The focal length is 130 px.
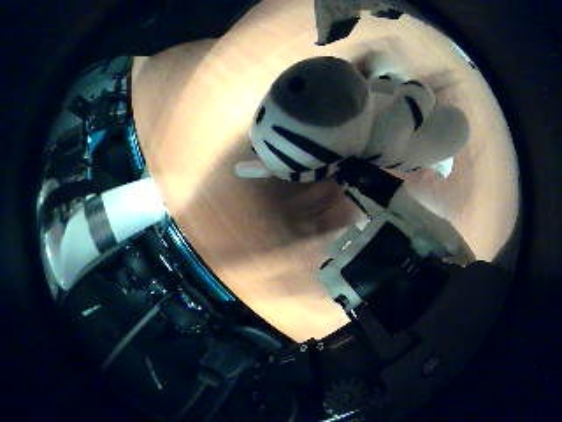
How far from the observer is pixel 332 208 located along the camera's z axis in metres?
0.097

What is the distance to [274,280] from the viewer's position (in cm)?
14.5

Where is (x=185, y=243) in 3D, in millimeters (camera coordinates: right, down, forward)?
(-212, 84, 256)

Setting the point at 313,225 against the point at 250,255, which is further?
the point at 250,255

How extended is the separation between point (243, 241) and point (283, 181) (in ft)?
0.261

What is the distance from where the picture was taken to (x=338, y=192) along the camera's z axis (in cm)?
9.2

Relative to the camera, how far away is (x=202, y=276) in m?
0.282

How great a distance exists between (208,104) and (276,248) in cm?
15.7

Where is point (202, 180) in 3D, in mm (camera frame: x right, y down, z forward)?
(-80, -28, 127)

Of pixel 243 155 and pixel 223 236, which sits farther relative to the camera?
pixel 223 236

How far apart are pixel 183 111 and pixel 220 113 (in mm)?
61

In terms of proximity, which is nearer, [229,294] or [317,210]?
[317,210]

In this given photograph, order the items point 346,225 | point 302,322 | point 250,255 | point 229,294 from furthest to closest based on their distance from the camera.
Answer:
point 229,294, point 302,322, point 250,255, point 346,225

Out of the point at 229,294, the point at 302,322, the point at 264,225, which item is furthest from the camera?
the point at 229,294

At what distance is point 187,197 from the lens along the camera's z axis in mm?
145

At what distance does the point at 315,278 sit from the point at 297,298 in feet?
0.155

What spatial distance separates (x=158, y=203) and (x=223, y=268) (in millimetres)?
186

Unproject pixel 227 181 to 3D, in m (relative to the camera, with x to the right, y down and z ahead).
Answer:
(-0.048, -0.023, 0.118)

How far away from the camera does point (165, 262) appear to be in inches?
18.21

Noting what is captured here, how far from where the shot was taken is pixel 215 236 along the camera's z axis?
15.1cm

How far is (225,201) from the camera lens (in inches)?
4.96

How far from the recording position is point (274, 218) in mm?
115

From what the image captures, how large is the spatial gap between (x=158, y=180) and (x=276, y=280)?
0.226 meters
